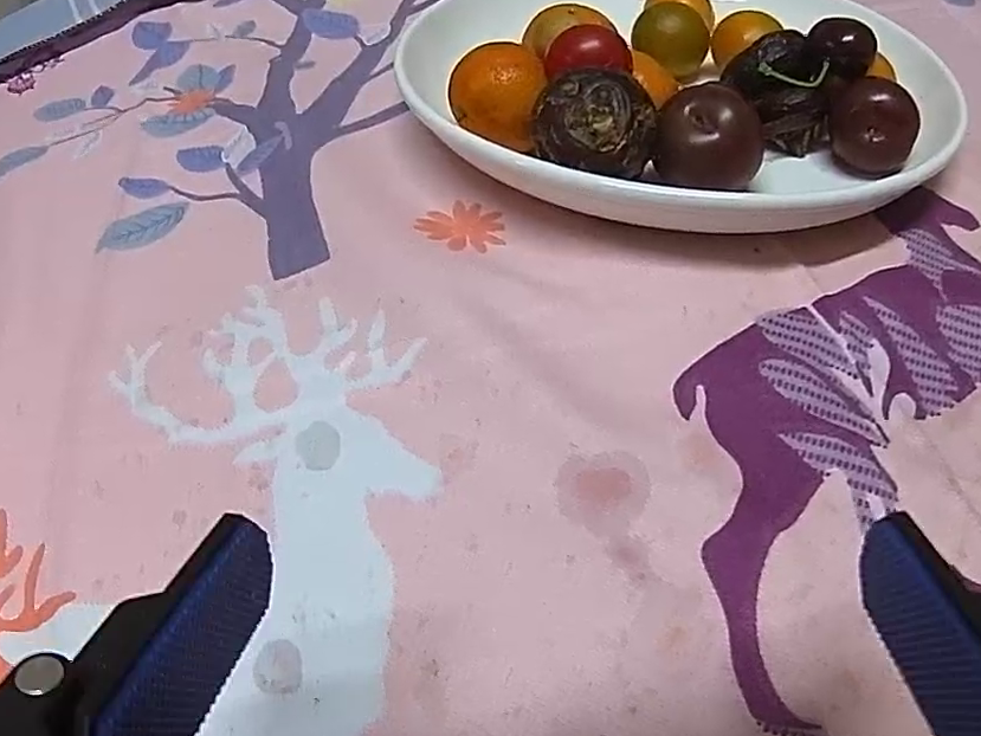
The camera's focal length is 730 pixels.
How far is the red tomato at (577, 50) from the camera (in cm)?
27.0
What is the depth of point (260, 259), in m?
0.253
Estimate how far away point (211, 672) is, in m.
0.085
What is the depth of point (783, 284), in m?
0.239
